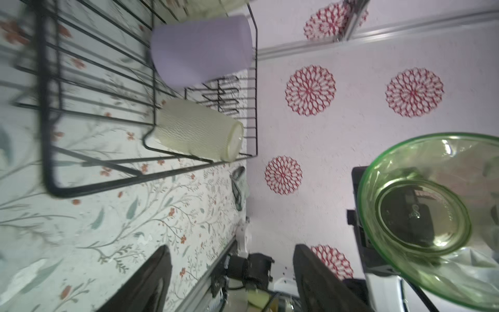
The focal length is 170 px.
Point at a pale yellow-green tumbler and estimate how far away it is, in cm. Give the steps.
Location: (197, 132)
Edge pixels: (192, 155), (205, 106)
Apparent size = √((205 − 192)² + (155 − 106)²) = 51 px
Actual size ≈ 7.0 cm
Distance from the camera = focal length × actual size ÷ apparent size = 170 × 7.0 ÷ 51 = 23.3 cm
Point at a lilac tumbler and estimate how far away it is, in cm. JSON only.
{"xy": [199, 48], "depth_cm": 22.7}
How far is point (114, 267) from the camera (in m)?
0.227
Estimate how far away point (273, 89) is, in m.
0.838
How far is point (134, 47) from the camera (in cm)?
25.0
